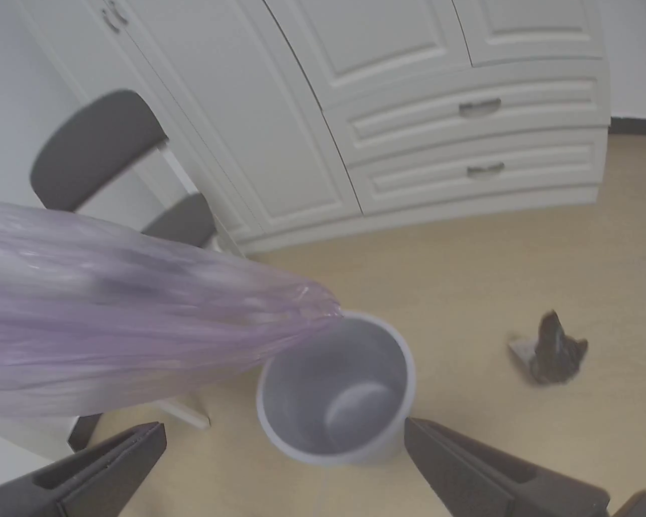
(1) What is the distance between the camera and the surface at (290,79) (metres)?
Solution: roughly 0.635 m
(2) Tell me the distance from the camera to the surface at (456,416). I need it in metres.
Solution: roughly 0.423 m
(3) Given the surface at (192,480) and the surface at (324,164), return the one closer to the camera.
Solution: the surface at (192,480)
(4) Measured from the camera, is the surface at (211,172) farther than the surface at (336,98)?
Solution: yep
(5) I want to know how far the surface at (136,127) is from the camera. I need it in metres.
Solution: roughly 0.520 m
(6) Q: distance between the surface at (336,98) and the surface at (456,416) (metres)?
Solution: roughly 0.783 m
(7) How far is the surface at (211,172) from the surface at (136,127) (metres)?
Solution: roughly 0.363 m
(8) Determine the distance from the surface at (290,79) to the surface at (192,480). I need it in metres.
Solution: roughly 1.082 m
